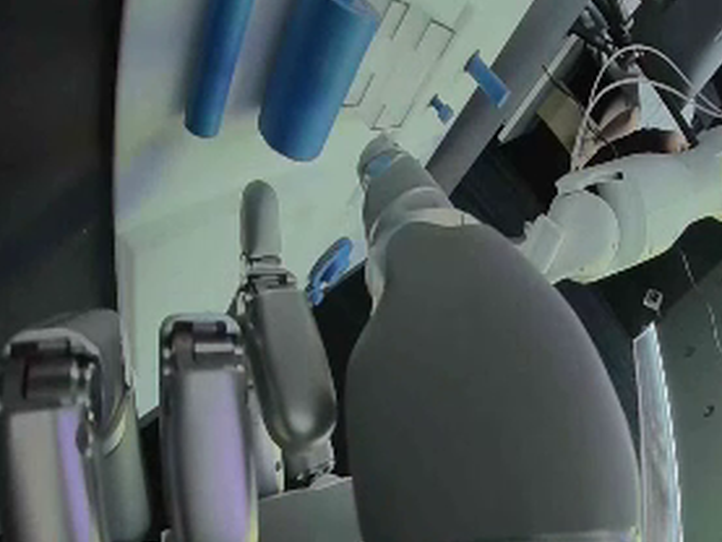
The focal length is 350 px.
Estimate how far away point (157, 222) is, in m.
0.152
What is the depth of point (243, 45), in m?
0.120
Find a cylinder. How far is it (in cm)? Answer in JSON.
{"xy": [329, 32], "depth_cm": 11.0}
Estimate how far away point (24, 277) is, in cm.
11.0
